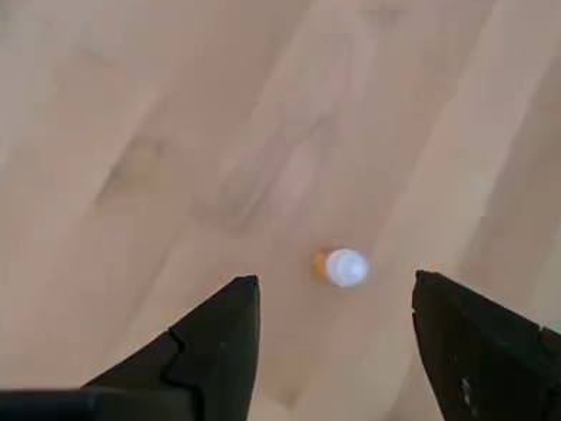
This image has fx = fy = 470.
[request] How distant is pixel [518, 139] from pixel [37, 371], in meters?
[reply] 0.282 meters
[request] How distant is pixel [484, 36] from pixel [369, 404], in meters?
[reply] 0.214 meters
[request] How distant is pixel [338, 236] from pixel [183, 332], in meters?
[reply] 0.178 meters
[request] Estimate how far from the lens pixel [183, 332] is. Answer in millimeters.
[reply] 75 millimeters
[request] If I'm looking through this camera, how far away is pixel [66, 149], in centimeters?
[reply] 23.5 centimeters
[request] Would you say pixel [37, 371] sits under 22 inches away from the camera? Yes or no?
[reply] Yes
